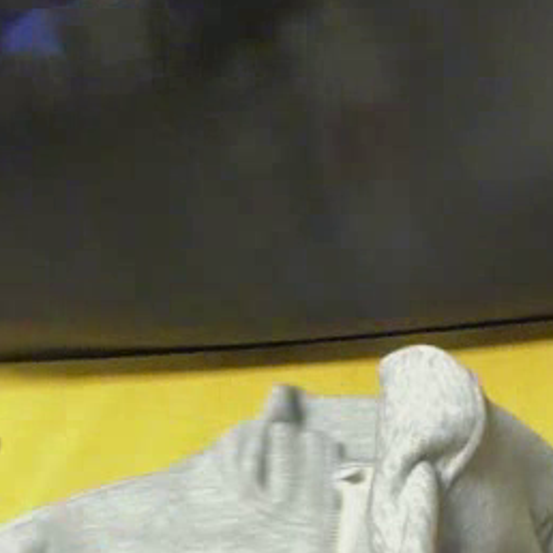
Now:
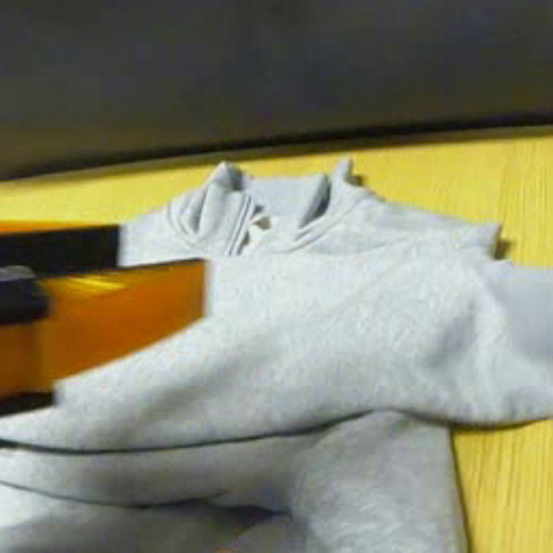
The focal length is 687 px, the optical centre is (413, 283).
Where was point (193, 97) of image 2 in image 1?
[223, 280]
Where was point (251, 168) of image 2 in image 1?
[306, 382]
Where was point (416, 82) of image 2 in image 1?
[529, 262]
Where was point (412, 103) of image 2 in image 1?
[521, 288]
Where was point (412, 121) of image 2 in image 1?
[519, 308]
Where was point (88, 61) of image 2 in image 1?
[75, 228]
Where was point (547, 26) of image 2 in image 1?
out of view
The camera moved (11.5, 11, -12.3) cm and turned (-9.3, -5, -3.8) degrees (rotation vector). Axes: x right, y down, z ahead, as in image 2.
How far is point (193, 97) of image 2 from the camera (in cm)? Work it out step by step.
Same point in image 1: (223, 280)
Lens distortion: too large to triangulate
Estimated depth ≈ 59.8 cm
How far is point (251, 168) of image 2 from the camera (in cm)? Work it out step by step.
Same point in image 1: (306, 382)
Lens distortion: too large to triangulate
Estimated depth ≈ 61.5 cm
